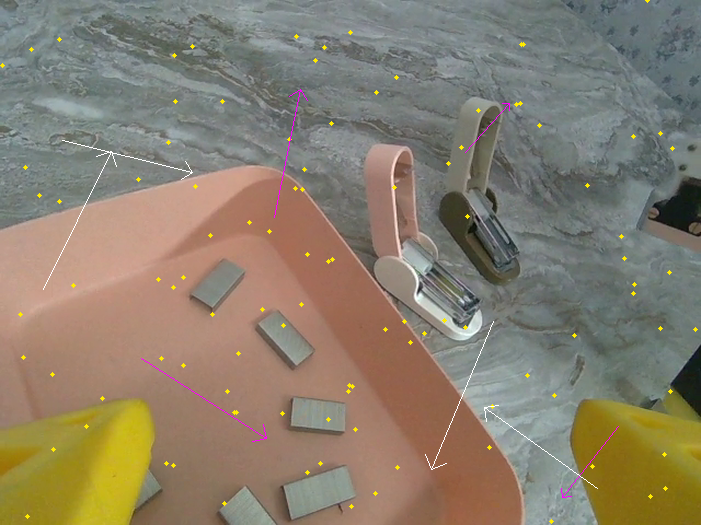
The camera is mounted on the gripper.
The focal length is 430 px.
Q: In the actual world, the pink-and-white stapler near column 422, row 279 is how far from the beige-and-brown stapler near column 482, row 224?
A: about 6.8 cm
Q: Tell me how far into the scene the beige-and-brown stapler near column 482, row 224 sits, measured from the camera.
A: about 26.4 cm
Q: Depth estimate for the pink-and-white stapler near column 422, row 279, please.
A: about 22.3 cm
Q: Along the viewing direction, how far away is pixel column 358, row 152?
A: about 29.3 cm
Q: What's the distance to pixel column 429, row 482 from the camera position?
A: about 18.4 cm
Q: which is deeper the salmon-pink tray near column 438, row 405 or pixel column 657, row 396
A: pixel column 657, row 396
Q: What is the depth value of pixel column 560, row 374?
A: about 24.4 cm
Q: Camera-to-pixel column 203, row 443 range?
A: about 16.5 cm
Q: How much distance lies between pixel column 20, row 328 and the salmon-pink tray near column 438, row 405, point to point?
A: about 16.7 cm
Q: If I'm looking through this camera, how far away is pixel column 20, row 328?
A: about 16.5 cm
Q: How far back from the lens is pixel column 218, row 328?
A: about 19.1 cm
